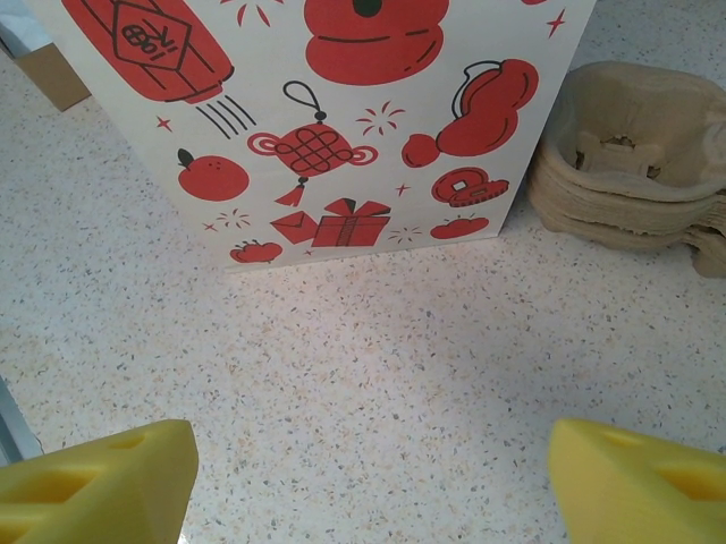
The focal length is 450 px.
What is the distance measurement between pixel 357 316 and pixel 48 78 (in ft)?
1.152

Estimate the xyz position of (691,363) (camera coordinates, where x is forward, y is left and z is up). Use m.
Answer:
(0.289, -0.215, -0.057)

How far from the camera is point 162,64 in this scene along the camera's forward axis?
17.2 cm

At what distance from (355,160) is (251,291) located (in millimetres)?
144

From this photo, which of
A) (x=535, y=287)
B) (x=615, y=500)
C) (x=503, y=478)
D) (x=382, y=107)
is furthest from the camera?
(x=535, y=287)

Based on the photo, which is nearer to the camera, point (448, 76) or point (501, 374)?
point (448, 76)

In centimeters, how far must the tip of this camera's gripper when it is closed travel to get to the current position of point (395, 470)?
20.1

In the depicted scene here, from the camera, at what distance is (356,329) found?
12.34 inches

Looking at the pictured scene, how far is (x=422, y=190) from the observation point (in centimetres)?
26.8

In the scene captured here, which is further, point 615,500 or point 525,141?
point 525,141

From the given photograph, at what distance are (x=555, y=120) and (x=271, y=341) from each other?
23.4cm

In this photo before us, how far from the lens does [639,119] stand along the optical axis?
290 mm

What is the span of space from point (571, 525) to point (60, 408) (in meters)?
0.333

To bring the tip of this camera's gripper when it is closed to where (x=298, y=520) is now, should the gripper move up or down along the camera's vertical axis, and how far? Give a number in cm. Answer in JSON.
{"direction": "down", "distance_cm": 11.2}

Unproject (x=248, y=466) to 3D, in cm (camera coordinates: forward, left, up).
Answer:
(28.0, 7.3, -12.0)

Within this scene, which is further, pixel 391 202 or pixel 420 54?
pixel 391 202

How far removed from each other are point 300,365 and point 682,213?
0.248 meters

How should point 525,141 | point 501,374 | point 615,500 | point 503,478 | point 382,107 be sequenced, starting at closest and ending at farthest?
point 615,500, point 382,107, point 525,141, point 503,478, point 501,374

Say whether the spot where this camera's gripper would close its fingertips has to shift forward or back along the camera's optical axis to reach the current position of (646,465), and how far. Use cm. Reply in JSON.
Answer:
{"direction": "back", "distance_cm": 2.4}

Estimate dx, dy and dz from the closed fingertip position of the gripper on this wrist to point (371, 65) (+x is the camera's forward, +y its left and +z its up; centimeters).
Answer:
(9.0, -0.1, 12.2)

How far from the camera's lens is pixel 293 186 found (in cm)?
24.8

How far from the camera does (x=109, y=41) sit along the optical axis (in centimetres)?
16.2

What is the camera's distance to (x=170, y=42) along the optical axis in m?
0.164

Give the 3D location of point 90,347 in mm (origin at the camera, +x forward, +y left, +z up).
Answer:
(319, 199, -51)

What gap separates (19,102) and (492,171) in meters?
0.457

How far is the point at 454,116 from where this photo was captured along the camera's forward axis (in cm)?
21.6

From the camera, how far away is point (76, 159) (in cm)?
39.4
